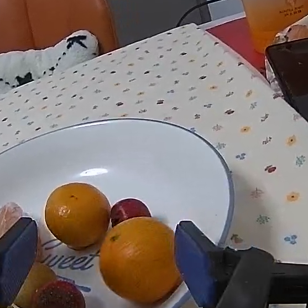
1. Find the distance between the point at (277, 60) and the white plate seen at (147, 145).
163 millimetres
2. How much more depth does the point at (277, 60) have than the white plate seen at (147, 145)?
82 millimetres
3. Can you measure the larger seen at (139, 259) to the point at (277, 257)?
76 millimetres
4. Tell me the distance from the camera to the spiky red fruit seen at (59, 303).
182 millimetres
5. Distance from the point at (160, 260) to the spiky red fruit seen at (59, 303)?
52 millimetres
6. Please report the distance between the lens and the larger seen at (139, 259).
179 millimetres
